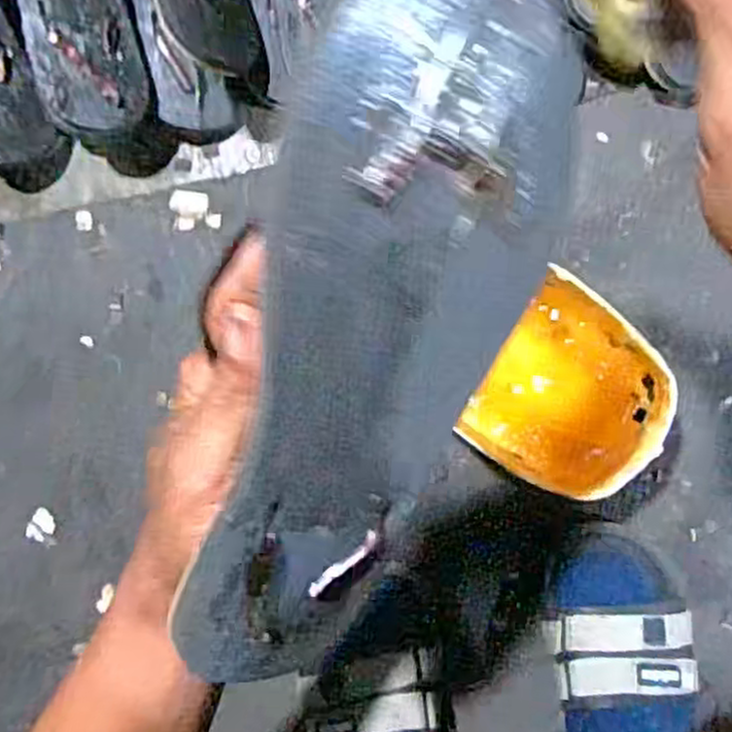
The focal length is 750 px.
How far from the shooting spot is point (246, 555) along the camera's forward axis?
250 millimetres

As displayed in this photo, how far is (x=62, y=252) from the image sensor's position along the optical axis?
623 millimetres

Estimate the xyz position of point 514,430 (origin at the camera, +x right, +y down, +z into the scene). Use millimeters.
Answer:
(113, 49, 546)

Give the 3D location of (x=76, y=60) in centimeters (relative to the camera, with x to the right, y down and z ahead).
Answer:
(-19.1, -20.4, 55.1)

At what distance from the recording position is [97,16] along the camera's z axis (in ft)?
1.841

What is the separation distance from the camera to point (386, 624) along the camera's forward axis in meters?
0.538

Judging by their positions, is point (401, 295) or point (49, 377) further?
point (49, 377)

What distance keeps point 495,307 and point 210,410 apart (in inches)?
3.94

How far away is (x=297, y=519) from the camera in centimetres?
25.2

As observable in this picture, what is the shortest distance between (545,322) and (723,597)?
0.852 feet

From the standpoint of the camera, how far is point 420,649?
0.532m

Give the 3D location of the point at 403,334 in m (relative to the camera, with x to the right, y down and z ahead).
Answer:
(0.013, -0.009, 0.240)

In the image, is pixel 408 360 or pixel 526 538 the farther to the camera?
pixel 526 538

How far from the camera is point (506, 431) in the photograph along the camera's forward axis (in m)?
0.547

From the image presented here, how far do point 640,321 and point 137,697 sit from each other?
42.6 centimetres

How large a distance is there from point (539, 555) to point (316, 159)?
1.413ft

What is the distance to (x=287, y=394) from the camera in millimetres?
230

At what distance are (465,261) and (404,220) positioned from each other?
2.7 cm

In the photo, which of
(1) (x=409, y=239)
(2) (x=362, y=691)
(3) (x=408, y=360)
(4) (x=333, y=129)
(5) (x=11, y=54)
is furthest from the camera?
(5) (x=11, y=54)

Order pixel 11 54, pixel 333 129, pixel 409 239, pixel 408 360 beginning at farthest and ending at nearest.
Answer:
pixel 11 54 > pixel 408 360 > pixel 409 239 > pixel 333 129

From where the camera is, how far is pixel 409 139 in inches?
8.24

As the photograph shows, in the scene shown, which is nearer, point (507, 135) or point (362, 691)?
point (507, 135)

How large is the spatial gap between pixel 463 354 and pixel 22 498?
1.693ft
